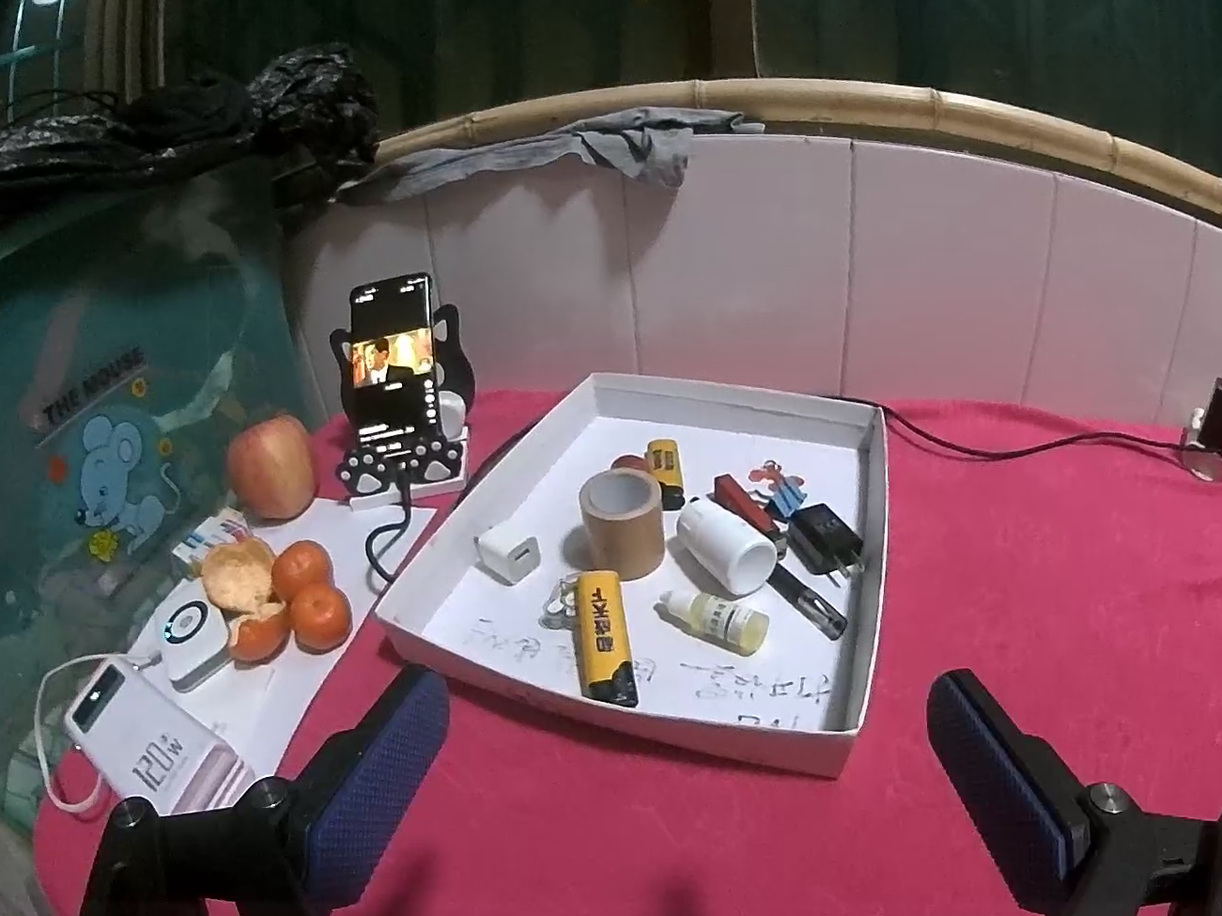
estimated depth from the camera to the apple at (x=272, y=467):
36.8 cm
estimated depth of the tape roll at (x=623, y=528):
32.4 cm
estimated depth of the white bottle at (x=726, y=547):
31.7 cm
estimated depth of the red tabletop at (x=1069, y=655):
27.7 cm
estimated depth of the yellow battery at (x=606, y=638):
28.5 cm
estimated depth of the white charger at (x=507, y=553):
33.0 cm
